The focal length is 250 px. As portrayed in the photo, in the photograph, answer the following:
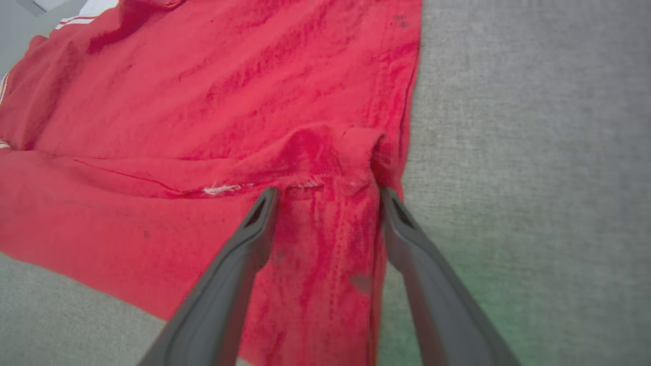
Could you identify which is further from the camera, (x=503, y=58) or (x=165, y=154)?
(x=165, y=154)

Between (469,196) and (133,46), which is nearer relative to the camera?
(469,196)

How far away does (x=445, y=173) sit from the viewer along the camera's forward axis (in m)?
0.10

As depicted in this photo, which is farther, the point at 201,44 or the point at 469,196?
the point at 201,44

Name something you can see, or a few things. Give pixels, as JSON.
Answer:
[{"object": "bunched red hem", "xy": [330, 157]}]

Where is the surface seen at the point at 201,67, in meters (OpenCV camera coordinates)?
(-0.081, -0.075, 0.162)

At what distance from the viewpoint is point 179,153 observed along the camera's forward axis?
0.14 metres

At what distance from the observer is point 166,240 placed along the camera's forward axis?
0.407 feet

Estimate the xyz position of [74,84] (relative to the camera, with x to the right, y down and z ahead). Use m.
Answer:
(-0.224, -0.087, 0.211)

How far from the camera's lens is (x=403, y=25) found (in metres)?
0.13

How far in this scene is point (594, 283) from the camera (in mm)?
78

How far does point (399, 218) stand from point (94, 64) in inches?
11.30

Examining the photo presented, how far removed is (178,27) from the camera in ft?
0.63

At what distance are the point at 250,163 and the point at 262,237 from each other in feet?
0.14

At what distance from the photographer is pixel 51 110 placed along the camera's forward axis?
207 millimetres

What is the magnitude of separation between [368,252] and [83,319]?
158mm

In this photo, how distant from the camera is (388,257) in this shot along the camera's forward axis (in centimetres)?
8.8

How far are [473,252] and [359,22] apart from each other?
0.424ft
